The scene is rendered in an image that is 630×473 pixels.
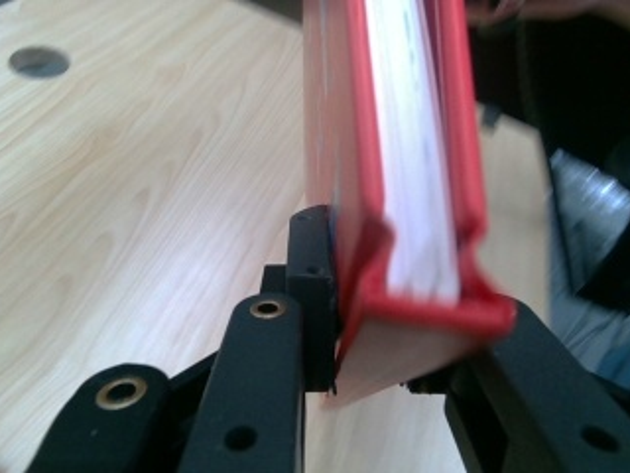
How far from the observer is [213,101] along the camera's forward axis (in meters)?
0.424

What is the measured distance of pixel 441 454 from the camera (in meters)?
0.279

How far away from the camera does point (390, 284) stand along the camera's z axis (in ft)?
0.189

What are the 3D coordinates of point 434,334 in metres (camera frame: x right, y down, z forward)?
(0.018, 0.014, 0.063)

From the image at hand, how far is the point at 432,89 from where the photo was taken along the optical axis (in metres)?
0.062

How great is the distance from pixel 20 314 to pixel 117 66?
26.7 centimetres

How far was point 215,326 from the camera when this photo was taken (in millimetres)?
291

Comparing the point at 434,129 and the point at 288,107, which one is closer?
the point at 434,129

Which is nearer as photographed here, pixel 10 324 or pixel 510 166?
pixel 10 324

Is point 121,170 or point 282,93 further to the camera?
point 282,93

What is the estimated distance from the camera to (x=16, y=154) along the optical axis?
0.330 meters

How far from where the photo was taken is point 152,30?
18.38 inches

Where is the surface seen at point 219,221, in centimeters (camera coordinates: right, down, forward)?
(-7.6, -1.2, 34.2)

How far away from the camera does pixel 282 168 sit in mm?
394

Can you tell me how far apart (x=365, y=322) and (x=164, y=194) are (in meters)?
0.314

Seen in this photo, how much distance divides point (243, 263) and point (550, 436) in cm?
28.8
